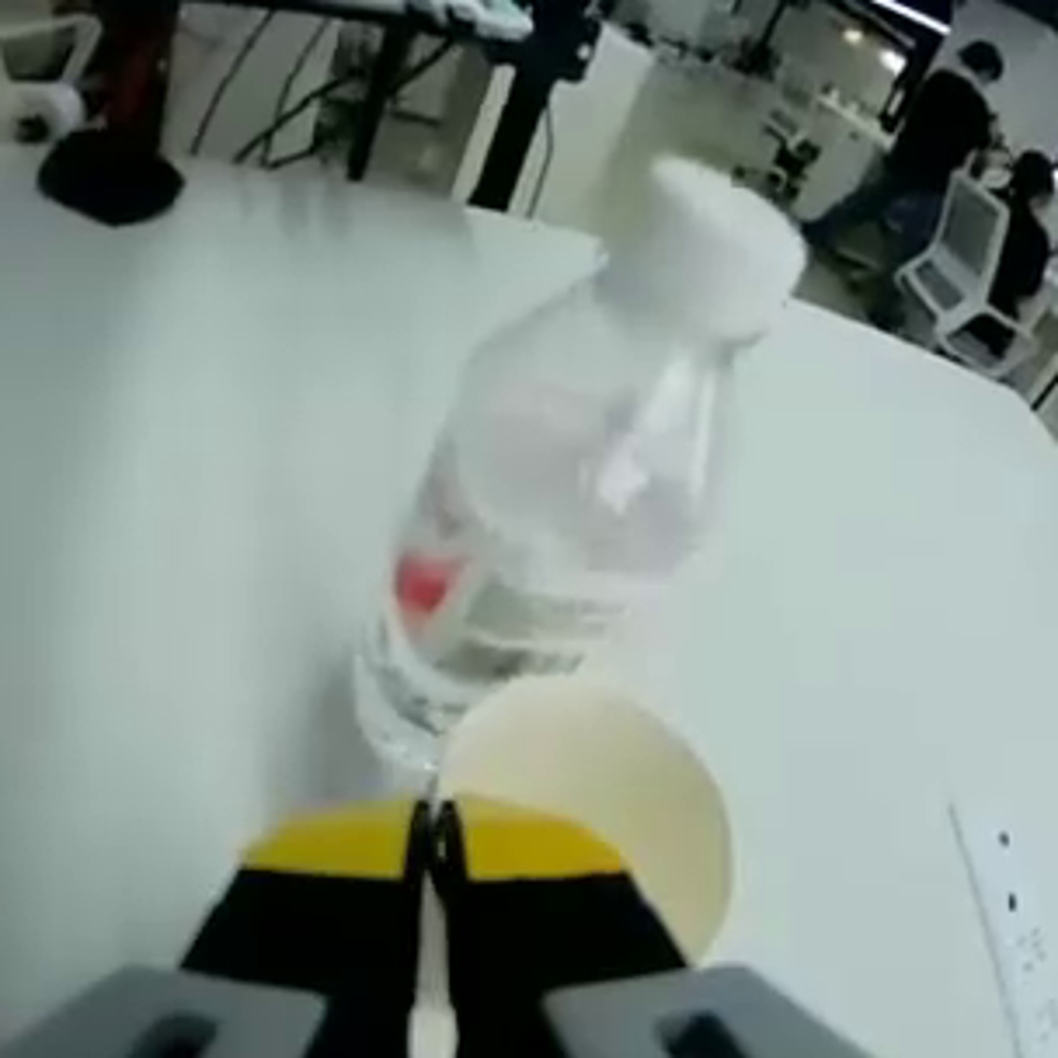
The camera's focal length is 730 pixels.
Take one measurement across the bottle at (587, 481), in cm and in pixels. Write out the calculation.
Physical size: about 5.5 cm
Opposite edges: (447, 427), (703, 527)
Size in pixels = sqrt((703 - 447)^2 + (527 - 427)^2) = 275 px
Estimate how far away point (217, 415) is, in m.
0.29
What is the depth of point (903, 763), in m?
0.26
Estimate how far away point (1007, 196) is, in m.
1.77
